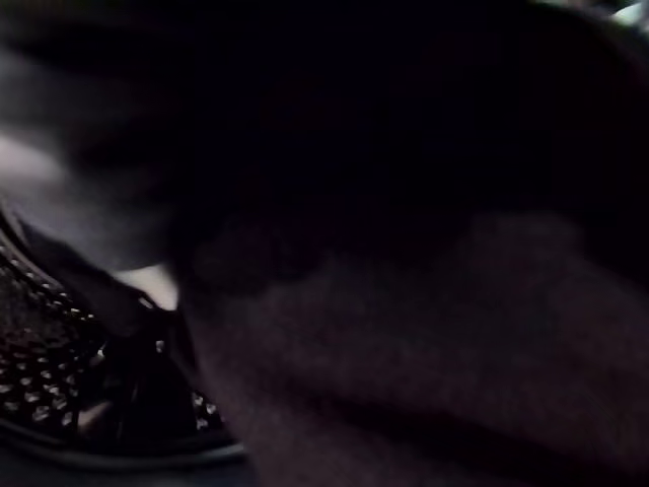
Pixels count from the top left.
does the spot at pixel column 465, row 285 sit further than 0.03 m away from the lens yes
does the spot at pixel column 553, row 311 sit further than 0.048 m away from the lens yes
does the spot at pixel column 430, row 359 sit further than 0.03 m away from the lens yes
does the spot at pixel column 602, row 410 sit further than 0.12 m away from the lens no
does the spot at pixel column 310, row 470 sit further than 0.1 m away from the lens no
